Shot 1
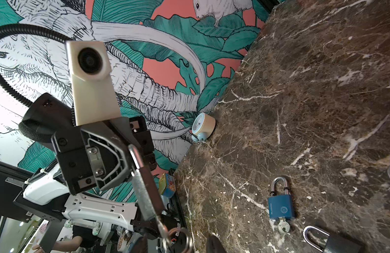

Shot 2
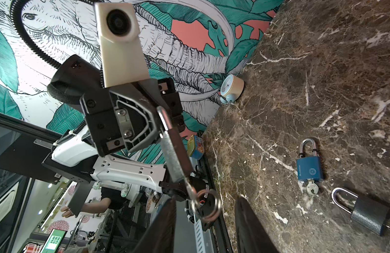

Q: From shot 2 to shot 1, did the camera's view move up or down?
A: up
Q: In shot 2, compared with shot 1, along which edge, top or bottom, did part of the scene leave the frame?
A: top
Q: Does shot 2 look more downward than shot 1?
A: yes
